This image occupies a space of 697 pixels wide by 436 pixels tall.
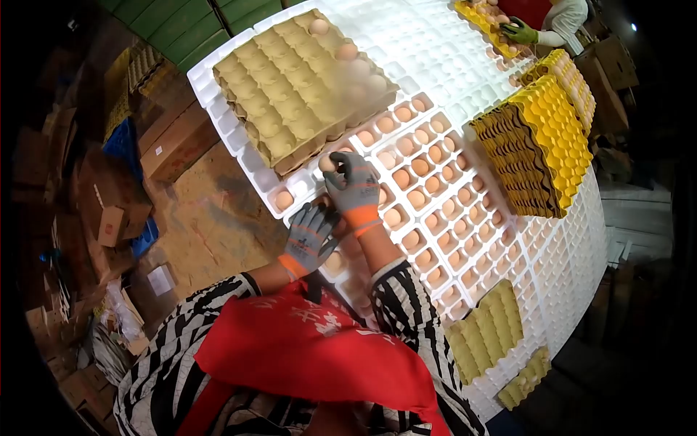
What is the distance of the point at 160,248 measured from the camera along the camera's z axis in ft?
3.965

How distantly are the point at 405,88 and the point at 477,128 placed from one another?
22.1cm

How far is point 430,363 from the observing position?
0.234 meters

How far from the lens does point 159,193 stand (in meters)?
1.192

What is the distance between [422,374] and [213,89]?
0.749m

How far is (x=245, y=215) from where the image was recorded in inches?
49.91

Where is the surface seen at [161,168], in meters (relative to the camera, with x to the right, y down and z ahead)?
(-1.133, -0.260, 0.968)

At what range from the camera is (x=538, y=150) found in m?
0.319

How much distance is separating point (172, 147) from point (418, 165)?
4.201 feet

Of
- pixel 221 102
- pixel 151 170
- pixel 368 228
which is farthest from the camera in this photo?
pixel 151 170

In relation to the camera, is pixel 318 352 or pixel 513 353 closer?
pixel 318 352

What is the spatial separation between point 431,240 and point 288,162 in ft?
1.175

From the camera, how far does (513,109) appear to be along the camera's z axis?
1.057 ft

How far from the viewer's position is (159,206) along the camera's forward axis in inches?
46.17

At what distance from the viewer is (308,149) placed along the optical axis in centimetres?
40.8

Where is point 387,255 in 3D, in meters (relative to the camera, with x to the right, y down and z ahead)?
(0.062, 0.073, 0.364)

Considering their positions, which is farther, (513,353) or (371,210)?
(513,353)

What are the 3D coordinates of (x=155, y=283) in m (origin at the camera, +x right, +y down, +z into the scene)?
(-1.459, 0.541, 1.127)

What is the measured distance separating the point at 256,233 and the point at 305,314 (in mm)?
1138

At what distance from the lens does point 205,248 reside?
123.7cm

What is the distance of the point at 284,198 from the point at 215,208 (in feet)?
3.404

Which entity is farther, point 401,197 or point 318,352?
point 401,197

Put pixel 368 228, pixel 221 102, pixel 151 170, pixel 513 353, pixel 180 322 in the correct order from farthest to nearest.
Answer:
1. pixel 151 170
2. pixel 513 353
3. pixel 221 102
4. pixel 368 228
5. pixel 180 322
